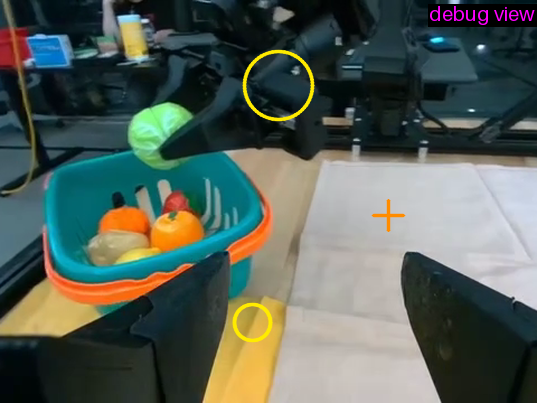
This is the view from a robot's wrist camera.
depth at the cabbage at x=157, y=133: 27 centimeters
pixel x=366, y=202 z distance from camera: 46 centimeters
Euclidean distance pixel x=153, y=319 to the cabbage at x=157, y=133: 22 centimeters
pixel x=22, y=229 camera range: 199 centimeters
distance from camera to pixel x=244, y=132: 29 centimeters
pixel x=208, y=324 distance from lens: 9 centimeters
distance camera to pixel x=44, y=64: 190 centimeters
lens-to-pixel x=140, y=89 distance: 291 centimeters
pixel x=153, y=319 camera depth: 7 centimeters
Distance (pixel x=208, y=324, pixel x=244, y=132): 22 centimeters
